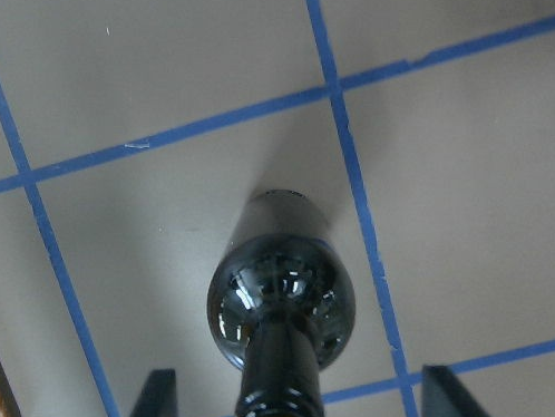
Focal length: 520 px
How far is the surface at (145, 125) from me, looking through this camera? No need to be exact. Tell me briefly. Roughly 0.38 meters.
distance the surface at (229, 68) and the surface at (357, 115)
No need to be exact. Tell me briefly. Just about 0.10 meters.
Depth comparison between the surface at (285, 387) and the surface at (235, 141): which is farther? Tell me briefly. The surface at (235, 141) is more distant.
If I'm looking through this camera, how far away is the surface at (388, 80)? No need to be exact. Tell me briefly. 0.38 meters, roughly.
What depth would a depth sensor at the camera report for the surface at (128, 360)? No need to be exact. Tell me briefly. Close to 0.42 meters.
